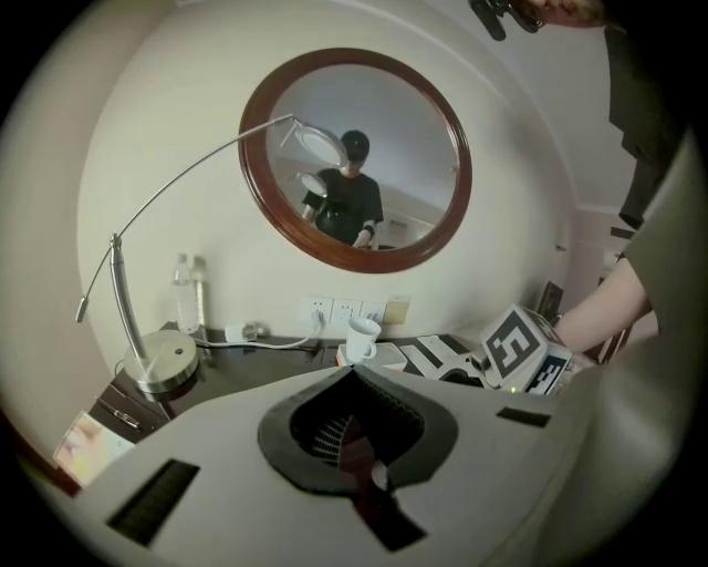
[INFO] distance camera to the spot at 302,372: 374 mm
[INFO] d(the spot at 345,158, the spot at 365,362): 456 mm
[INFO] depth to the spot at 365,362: 404 mm
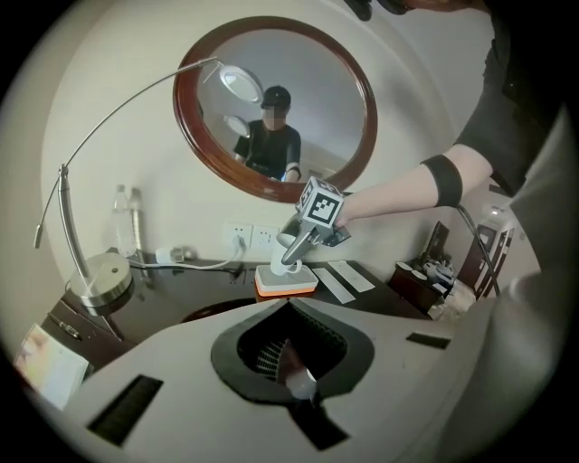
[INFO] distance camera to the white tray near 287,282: 374 mm
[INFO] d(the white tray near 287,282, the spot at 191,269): 297 mm
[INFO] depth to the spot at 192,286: 310 mm
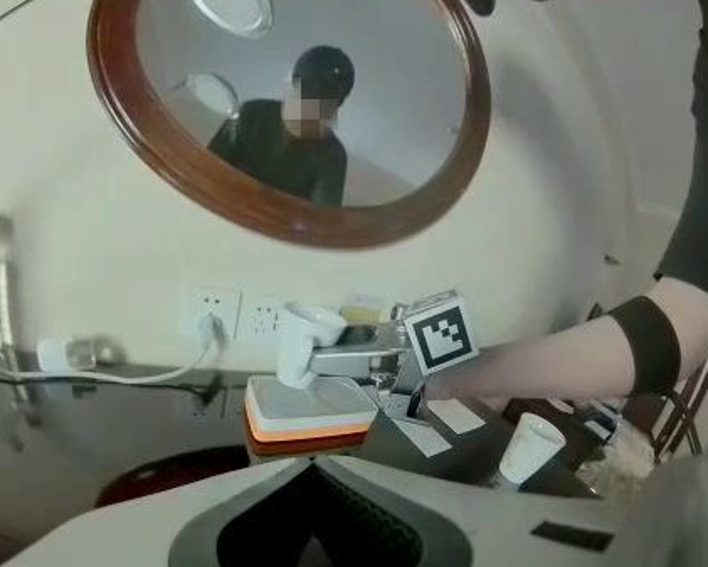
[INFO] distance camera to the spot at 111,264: 275 mm
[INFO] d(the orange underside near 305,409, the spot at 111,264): 355 mm
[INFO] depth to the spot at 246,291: 391 mm
